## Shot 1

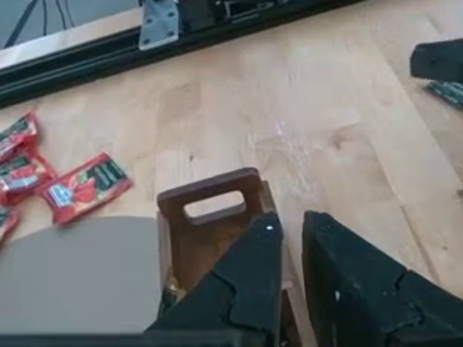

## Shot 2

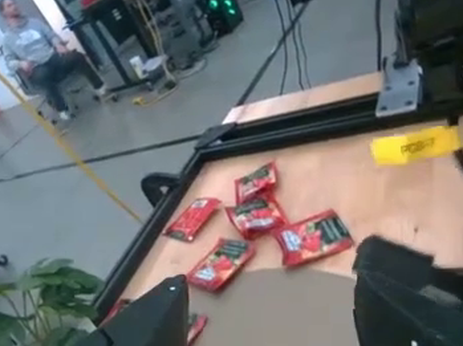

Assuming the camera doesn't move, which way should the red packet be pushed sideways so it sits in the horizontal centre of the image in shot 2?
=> Left.
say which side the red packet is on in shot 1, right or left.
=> Left.
